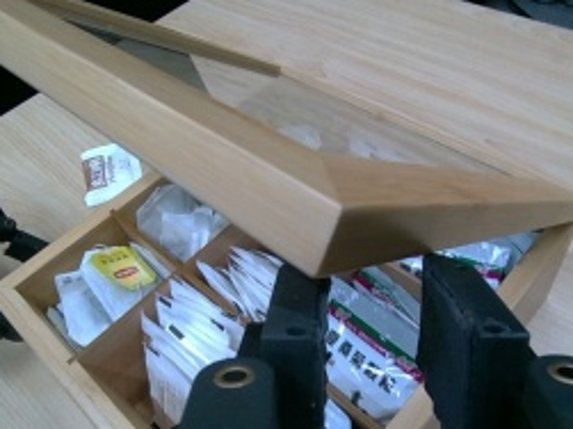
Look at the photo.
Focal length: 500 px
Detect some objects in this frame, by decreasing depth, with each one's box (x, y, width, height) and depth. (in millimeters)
1. yellow tea bag packet: [91, 246, 64, 44]; 287 mm
2. white tea packet: [144, 345, 48, 79]; 246 mm

